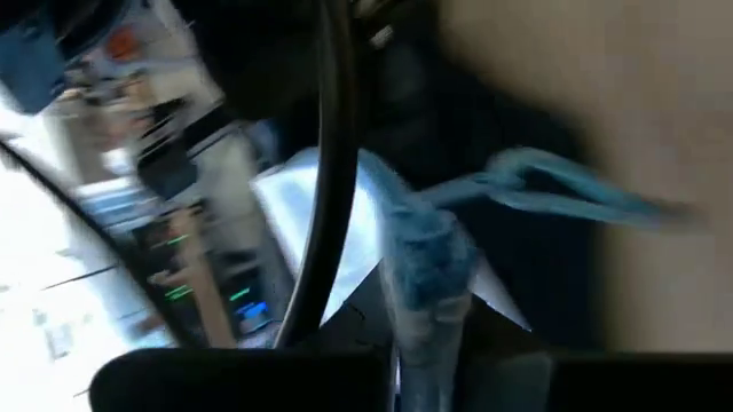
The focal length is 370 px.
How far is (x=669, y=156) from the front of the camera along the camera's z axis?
14.0cm

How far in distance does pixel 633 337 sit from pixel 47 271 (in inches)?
169.24

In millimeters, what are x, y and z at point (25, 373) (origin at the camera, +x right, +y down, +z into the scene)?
(-2766, 1328, 2960)

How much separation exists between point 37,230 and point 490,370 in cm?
446.1

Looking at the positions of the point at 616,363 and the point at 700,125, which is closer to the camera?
the point at 616,363

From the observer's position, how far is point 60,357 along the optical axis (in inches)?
120.86

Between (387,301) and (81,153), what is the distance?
4535 millimetres

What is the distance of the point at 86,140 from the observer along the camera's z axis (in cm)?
362.4

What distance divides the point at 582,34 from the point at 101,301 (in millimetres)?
4154

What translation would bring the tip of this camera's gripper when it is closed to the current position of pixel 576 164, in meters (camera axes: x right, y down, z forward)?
(0.085, -0.040, 0.059)

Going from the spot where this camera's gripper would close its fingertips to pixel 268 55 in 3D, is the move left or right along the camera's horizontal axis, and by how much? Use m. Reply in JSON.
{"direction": "left", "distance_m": 0.059}

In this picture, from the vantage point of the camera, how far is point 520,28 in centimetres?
17.4

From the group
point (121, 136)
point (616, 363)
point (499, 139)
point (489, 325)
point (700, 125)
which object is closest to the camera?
point (616, 363)

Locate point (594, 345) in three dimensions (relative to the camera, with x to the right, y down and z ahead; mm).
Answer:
(114, 69, 185)

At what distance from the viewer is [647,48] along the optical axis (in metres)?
0.136

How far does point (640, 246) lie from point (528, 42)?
10.4cm

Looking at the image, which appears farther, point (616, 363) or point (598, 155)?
point (598, 155)

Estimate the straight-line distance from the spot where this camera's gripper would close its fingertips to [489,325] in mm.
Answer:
46

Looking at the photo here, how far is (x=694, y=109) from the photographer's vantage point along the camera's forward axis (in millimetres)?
130

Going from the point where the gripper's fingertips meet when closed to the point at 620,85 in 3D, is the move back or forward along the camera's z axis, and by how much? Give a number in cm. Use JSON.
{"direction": "forward", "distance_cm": 3.7}

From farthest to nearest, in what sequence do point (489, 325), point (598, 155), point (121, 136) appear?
point (121, 136) → point (598, 155) → point (489, 325)

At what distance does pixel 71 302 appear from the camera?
3231 millimetres

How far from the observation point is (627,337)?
0.171 meters

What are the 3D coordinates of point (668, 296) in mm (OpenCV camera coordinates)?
(125, 37, 153)

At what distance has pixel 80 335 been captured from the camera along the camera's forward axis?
3.181m

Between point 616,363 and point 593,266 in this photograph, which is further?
point 593,266

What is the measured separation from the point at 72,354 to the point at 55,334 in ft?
0.720
